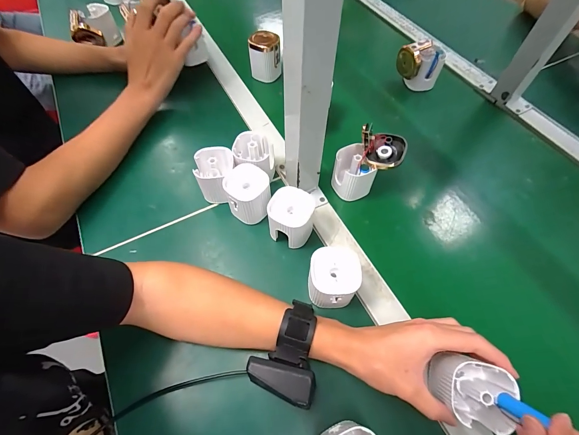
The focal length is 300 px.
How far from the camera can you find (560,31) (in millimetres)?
448

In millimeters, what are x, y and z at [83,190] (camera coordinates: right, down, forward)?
(-315, -42, 451)

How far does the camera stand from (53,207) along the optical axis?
0.41 meters

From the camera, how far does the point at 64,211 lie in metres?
0.43

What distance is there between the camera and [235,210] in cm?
40.8

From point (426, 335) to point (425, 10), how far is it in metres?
1.00

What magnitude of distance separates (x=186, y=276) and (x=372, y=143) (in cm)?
29.3

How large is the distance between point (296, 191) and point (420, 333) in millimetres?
207

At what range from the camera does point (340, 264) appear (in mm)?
336

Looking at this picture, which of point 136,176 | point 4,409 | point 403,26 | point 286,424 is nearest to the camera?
point 4,409

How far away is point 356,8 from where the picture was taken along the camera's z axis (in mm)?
817

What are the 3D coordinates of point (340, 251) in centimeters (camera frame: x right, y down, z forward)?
(5.8, 3.9, 33.6)

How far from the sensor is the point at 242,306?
0.31 m

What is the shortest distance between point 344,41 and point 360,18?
8.7 cm

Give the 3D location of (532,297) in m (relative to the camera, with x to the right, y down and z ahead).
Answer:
(0.324, 0.107, 0.394)

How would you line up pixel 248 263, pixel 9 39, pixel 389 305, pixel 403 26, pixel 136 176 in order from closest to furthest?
pixel 389 305, pixel 248 263, pixel 136 176, pixel 9 39, pixel 403 26

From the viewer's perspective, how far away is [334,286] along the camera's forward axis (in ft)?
1.05

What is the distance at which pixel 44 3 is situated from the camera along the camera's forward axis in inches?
36.61

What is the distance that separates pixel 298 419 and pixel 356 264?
0.18m

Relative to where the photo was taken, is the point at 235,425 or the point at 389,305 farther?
the point at 389,305

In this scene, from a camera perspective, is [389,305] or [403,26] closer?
[389,305]

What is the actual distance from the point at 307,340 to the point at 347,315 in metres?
0.08
